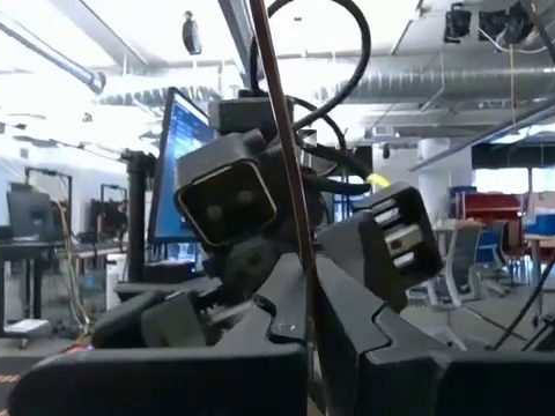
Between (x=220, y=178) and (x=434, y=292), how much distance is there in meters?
3.55

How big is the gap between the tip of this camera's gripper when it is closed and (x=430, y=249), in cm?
10.9

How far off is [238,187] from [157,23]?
415.5cm

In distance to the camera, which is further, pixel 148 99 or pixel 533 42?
pixel 148 99

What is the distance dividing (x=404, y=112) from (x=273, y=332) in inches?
205.63

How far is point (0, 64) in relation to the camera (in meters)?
4.33

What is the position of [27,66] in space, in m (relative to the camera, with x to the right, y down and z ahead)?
(-2.913, -1.648, 4.375)

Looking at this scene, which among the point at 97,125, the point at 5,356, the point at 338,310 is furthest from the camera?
the point at 97,125

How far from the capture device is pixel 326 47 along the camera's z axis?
394.5 cm

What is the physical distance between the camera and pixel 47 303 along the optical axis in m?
4.22

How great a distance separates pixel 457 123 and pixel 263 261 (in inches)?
204.04

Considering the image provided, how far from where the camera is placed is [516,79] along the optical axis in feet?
12.81

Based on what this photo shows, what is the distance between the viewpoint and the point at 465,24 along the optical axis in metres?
3.40

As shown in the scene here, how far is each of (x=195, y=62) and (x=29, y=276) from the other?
2958mm

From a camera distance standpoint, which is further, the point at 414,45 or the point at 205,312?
the point at 414,45

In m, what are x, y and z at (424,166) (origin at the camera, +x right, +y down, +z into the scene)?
(2.028, -0.564, 5.120)

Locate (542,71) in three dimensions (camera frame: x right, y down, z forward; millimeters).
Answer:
(2711, -1400, 3761)

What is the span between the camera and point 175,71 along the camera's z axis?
4.36 m

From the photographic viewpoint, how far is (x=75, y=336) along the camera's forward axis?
368.8cm

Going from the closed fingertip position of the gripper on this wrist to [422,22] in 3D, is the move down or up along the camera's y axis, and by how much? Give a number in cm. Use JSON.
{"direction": "up", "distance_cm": 181.0}

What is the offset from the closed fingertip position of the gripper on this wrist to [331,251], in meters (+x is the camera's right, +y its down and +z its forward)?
(0.015, 0.001, 0.074)

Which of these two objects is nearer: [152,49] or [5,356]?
[5,356]

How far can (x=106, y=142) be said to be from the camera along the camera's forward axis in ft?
16.29

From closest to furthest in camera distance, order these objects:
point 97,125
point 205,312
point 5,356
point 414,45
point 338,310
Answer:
point 338,310, point 205,312, point 5,356, point 414,45, point 97,125

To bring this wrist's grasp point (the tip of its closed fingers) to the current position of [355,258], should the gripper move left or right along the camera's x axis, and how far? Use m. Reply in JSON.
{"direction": "right", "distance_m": 0.027}

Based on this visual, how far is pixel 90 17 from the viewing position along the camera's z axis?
11.927 feet

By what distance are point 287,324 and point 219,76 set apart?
442.5cm
